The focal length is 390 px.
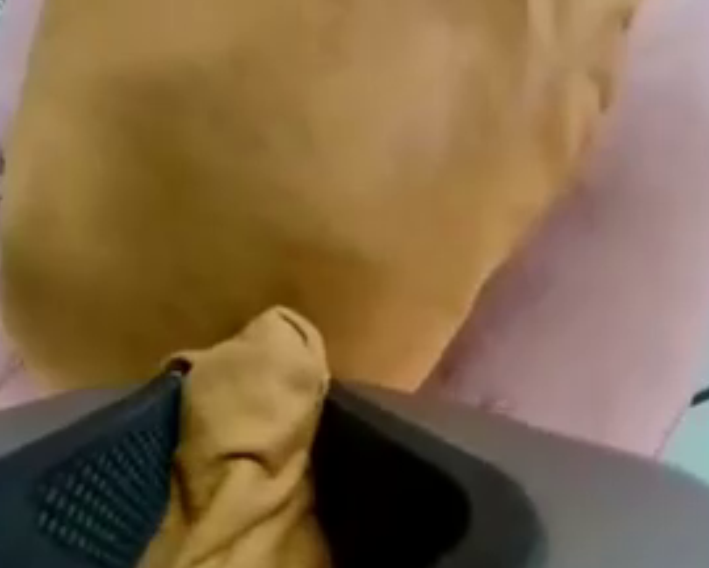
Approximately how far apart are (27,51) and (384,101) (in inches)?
13.73

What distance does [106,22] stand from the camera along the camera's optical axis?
137 mm

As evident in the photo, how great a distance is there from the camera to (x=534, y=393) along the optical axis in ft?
0.675

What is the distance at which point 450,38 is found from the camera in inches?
4.93

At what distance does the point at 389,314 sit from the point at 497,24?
11.9 cm

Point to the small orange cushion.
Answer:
[229, 556]

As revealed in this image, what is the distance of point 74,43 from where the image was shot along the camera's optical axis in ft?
0.478

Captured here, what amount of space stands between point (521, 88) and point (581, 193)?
0.324 ft

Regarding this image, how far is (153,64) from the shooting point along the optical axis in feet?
0.454

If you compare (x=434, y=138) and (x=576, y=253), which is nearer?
(x=434, y=138)

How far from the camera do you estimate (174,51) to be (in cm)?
13.5

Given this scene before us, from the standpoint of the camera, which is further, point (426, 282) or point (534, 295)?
point (534, 295)

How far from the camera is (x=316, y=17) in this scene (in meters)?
0.125

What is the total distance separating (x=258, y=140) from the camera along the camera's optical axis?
147 mm

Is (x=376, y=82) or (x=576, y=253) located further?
(x=576, y=253)

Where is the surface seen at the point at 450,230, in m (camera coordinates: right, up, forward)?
(0.038, 0.020, 0.158)

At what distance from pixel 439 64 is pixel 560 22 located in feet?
0.148

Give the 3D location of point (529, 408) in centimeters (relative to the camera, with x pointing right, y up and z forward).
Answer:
(9.0, -6.5, 20.6)
